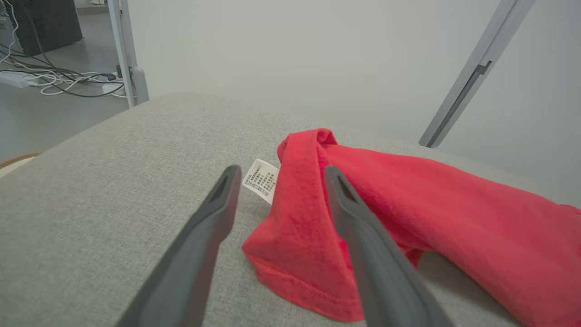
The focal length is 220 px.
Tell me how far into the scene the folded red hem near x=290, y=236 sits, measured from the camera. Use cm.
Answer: Looks like 13.9 cm.
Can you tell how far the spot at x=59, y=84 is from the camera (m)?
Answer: I'd estimate 1.109 m.
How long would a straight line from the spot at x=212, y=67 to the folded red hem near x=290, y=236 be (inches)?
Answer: I'd say 27.2 in.
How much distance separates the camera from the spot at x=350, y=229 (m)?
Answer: Close to 0.074 m.
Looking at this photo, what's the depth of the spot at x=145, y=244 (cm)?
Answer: 16.2 cm, roughly.
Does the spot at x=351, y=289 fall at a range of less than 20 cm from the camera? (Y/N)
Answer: Y
